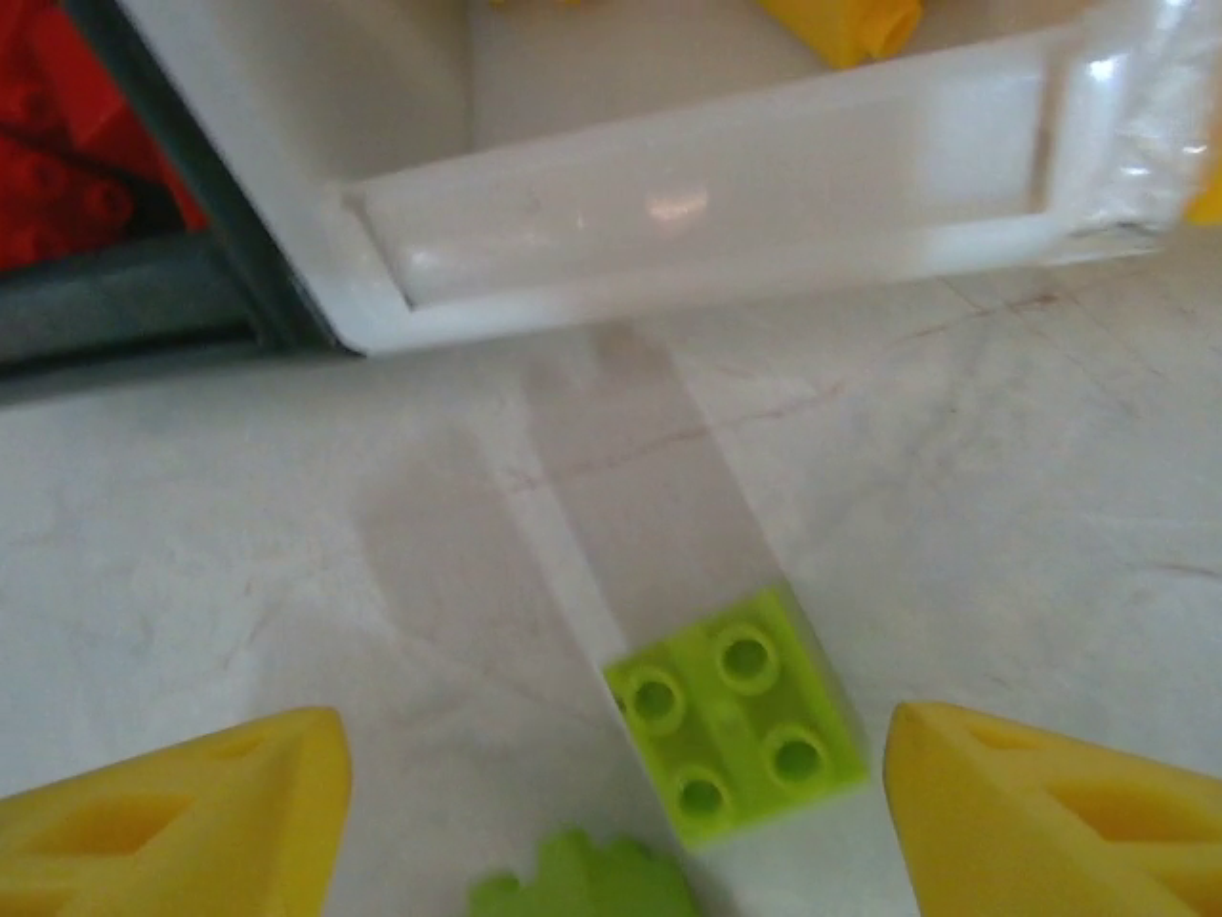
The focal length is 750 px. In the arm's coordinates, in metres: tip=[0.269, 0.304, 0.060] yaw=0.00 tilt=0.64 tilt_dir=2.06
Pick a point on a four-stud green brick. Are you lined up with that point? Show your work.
Four-stud green brick: pixel (736, 734)
Where the gripper would land if lowered vertically: (669, 700)
Error right in the image ≈ 0.010 m
Error up in the image ≈ -0.005 m
Image right, in the arm's axes = (cos(yaw), sin(yaw)) = (cos(0.00), sin(0.00)) = (1.000, 0.000)
Image up, in the arm's axes = (-sin(yaw), cos(yaw)) = (0.000, 1.000)
Move = error right * image right + error up * image up = 0.010 * (1.000, 0.000) + (-0.005) * (0.000, 1.000) = (0.010, -0.005) m
Target = tip + move = (0.269, 0.304) + (0.010, -0.005) = (0.279, 0.299) m
Length of the move = sqrt(0.010^2 + (-0.005)^2) = 0.011 m
Lined up (within 0.02 m)? 0.011 < 0.02, so yes
